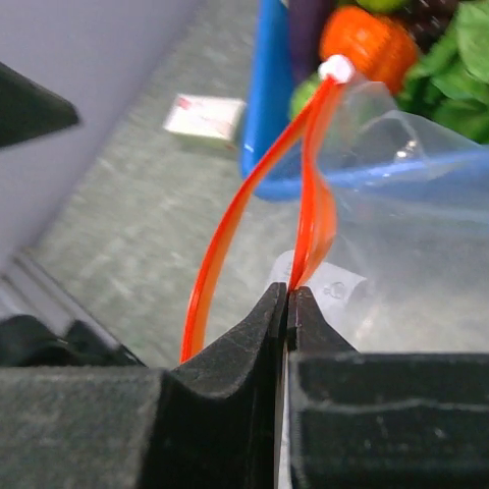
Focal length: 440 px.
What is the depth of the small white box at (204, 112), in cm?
59.3
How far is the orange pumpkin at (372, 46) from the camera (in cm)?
36.4
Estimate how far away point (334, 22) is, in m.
0.354
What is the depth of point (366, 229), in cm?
45.8
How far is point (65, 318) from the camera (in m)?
0.582
